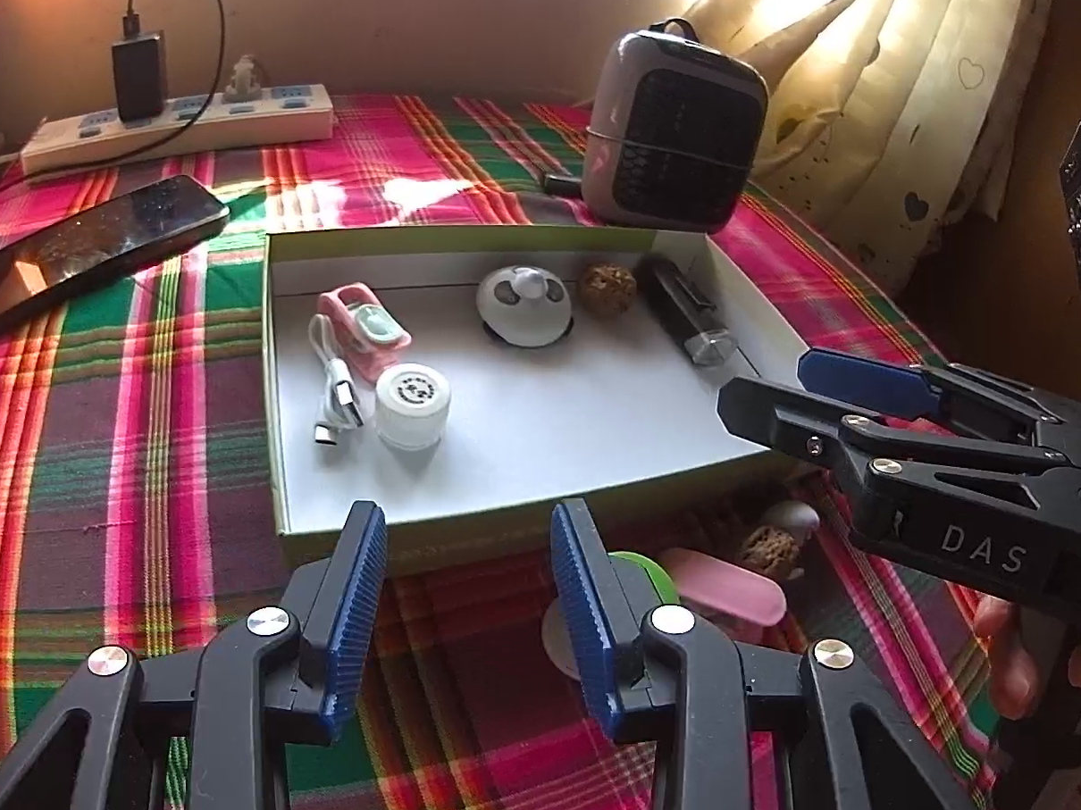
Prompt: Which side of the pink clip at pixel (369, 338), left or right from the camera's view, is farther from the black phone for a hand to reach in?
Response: Right.

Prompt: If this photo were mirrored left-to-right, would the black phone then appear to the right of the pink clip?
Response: Yes.

